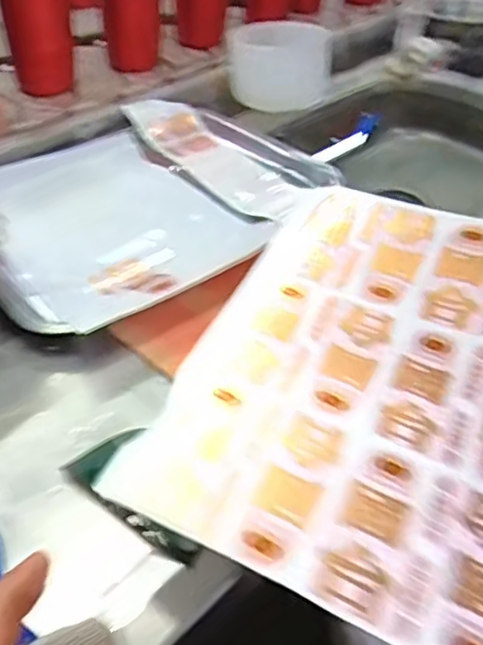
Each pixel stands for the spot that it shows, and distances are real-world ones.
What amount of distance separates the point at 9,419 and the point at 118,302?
0.116 metres

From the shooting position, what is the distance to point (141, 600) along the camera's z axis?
347mm

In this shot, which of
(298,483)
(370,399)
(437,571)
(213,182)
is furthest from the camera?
(213,182)

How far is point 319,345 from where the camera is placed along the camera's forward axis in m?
0.382

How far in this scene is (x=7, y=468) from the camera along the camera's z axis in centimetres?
38.2

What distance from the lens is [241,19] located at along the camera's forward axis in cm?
95.3

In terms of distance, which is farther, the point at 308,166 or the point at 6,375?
the point at 308,166

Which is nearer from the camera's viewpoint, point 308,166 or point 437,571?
point 437,571

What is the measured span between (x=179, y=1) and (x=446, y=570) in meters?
0.850

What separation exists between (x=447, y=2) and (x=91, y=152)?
80.0 cm

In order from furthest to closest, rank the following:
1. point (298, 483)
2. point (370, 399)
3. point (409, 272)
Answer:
point (409, 272) → point (370, 399) → point (298, 483)

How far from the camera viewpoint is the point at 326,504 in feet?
1.001

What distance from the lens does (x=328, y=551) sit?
288 mm

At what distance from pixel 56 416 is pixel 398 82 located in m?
0.780

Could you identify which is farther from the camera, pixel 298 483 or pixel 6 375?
pixel 6 375

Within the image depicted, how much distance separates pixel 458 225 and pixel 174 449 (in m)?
0.262

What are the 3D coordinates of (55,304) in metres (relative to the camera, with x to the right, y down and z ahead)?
(-0.150, -0.015, 0.490)

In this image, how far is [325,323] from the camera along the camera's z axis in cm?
39.4

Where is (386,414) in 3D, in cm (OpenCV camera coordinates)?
(8.2, 5.2, 34.7)

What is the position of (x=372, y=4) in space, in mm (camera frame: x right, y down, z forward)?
(239, -579, 1078)

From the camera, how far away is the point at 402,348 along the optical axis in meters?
0.381

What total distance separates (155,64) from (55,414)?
0.591 m

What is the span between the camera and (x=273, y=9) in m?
0.991
